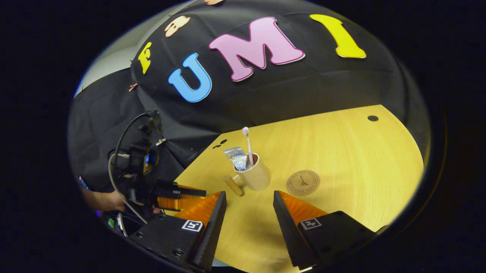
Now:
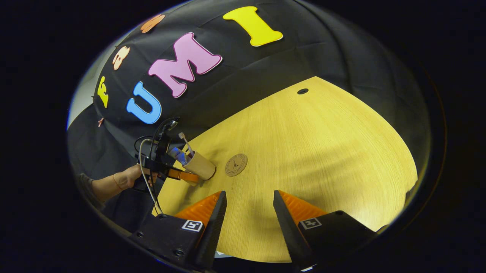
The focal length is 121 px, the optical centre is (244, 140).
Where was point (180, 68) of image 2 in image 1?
[251, 50]
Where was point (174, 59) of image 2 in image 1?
[247, 38]
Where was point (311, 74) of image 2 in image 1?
[378, 101]
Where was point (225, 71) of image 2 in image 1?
[303, 70]
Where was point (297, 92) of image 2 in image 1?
[367, 117]
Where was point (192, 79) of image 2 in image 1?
[262, 66]
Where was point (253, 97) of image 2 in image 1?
[320, 107]
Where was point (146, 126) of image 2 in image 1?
[184, 103]
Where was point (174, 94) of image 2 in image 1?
[234, 77]
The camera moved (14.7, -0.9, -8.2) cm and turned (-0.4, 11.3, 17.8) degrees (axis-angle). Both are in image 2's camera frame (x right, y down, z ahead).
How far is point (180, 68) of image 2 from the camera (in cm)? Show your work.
Match in image 1: (251, 50)
Lens distortion: too large to triangulate
Estimated depth ≈ 45.4 cm
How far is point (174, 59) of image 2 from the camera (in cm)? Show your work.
Match in image 1: (247, 38)
Lens distortion: too large to triangulate
Estimated depth ≈ 40.5 cm
